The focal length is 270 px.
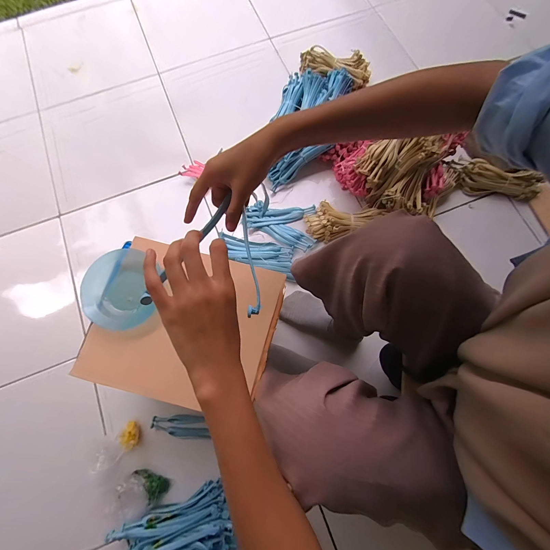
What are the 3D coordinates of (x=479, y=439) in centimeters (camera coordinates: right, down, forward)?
(15.5, 12.4, 20.3)

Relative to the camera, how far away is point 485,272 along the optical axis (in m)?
0.700

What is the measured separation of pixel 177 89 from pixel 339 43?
0.627 meters

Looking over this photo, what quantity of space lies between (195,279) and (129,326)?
0.262 meters

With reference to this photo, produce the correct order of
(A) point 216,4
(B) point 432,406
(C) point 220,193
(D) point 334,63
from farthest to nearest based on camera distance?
1. (A) point 216,4
2. (D) point 334,63
3. (B) point 432,406
4. (C) point 220,193

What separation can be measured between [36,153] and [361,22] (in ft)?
3.742

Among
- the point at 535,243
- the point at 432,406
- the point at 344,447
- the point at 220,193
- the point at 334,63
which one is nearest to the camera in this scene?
the point at 344,447

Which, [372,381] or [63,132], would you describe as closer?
[372,381]

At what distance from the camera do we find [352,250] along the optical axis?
33.2cm

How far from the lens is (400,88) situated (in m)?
0.259

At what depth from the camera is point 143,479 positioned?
0.562m

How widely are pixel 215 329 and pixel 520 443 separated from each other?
221 millimetres

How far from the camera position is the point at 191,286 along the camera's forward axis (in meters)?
0.235

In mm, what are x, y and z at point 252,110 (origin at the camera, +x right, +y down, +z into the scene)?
(-94, -704, 1148)

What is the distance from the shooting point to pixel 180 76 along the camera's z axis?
3.281 ft

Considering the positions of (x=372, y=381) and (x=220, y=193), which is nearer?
(x=220, y=193)

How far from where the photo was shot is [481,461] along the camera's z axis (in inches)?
7.79

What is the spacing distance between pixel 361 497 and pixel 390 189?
0.609 m

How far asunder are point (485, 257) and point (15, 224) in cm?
137.9

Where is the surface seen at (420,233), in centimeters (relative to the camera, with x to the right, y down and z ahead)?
(16.2, -4.6, 30.0)

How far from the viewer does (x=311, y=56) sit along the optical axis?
31.64 inches

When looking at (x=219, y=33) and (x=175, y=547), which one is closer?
(x=175, y=547)

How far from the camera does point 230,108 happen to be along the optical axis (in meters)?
1.146
